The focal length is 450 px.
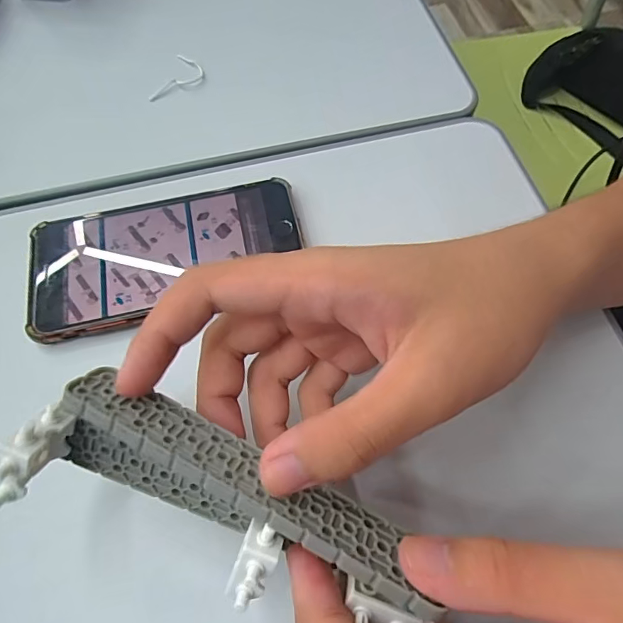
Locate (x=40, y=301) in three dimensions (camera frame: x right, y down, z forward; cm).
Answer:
(-15.1, -0.5, 25.2)

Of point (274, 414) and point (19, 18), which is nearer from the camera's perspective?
point (274, 414)

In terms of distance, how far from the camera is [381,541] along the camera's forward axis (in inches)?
6.12

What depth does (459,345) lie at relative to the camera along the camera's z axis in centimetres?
14.9

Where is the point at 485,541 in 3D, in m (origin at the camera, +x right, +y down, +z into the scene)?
(0.056, 0.075, 0.146)

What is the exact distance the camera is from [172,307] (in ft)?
0.537

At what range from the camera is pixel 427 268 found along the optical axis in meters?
0.159

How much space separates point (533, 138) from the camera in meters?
0.707

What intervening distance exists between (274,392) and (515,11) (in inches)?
64.64

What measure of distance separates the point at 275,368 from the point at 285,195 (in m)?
0.126

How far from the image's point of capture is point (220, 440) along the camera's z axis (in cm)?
17.1

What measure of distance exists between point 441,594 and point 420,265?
105 millimetres

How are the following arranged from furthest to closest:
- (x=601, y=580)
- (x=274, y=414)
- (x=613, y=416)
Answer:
1. (x=613, y=416)
2. (x=274, y=414)
3. (x=601, y=580)

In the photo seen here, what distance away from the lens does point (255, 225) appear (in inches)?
10.69

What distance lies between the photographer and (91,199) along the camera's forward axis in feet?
0.962

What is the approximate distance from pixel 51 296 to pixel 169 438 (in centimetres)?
14.2

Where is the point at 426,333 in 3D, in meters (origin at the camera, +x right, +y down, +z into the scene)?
(0.039, 0.008, 0.152)

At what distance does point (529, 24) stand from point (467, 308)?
160.5cm

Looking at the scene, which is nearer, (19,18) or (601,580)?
(601,580)

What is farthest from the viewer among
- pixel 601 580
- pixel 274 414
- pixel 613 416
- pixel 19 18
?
pixel 19 18

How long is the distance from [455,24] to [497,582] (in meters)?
1.578

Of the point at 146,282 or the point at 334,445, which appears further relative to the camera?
the point at 146,282

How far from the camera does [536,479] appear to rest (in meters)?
0.219
